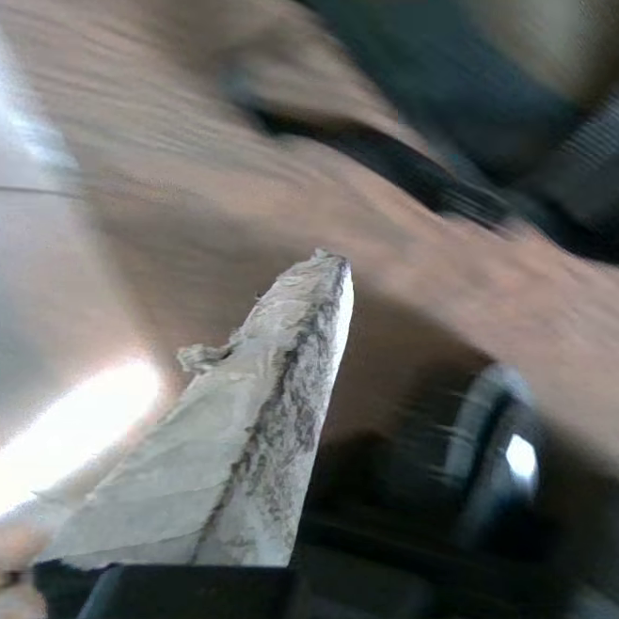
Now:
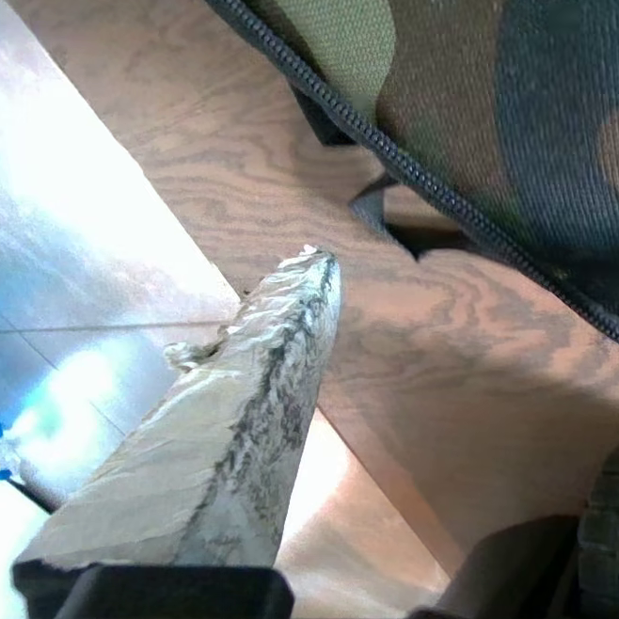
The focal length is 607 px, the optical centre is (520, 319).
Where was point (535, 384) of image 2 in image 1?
[369, 297]
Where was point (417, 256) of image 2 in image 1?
[272, 145]
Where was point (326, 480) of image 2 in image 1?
[126, 390]
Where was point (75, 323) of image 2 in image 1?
out of view
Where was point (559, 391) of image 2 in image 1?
[390, 307]
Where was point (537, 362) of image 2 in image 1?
[374, 275]
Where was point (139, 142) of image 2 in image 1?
out of view
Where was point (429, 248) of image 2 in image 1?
[286, 139]
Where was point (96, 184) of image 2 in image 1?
out of view
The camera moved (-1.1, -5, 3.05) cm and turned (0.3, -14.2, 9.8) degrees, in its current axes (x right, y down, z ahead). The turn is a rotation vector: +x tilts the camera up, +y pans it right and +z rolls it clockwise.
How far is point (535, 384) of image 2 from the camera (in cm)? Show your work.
Match in image 1: (369, 297)
Lens distortion: small
With the camera's turn undone = (369, 297) rotated by (-0.3, 14.2, -9.8) degrees = (521, 313)
Shift in y = 313 - 384 = -71 px
Pixels from centre = 313 - 319 = -6 px
Depth = (focal length × move down - pixels from centre × move ahead) / shift = (607 × (-5) - (-6) × 3.05) / (-71) = (-3035 - (-18.3)) / (-71) = -3016.7 / (-71) = 42.5 cm
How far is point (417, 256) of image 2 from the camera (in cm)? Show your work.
Match in image 1: (272, 145)
Lens distortion: small
With the camera's turn undone = (272, 145) rotated by (-0.3, 14.2, -9.8) degrees = (411, 190)
Shift in y = 190 - 256 = -66 px
Pixels from centre = 190 - 319 = -129 px
Depth = (focal length × move down - pixels from centre × move ahead) / shift = (607 × (-5) - (-129) × 3.05) / (-66) = (-3035 - (-393.45)) / (-66) = -2641.55 / (-66) = 40.0 cm
